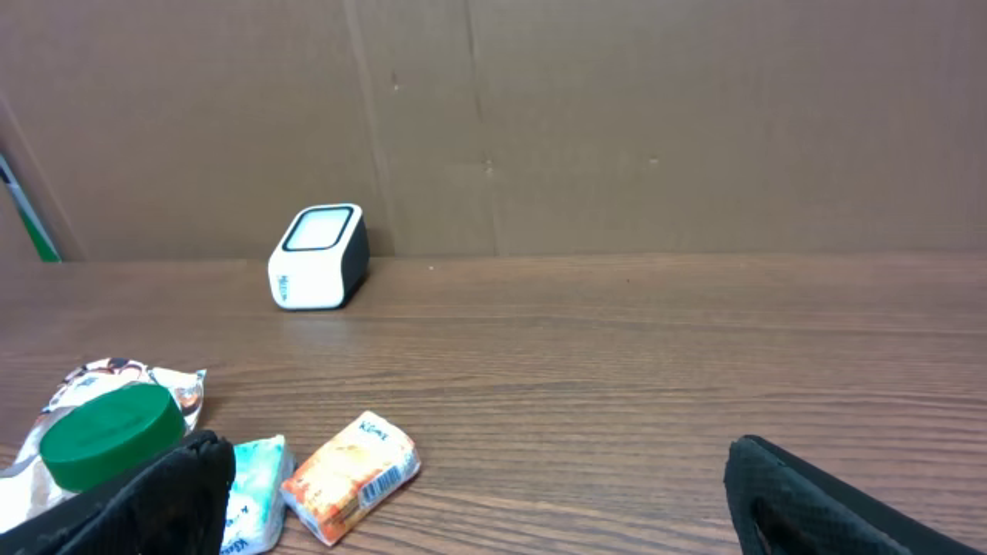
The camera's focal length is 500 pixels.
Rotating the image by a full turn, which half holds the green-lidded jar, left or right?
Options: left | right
left
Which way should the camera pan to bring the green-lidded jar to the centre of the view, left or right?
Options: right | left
left
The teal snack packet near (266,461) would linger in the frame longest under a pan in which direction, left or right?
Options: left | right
left
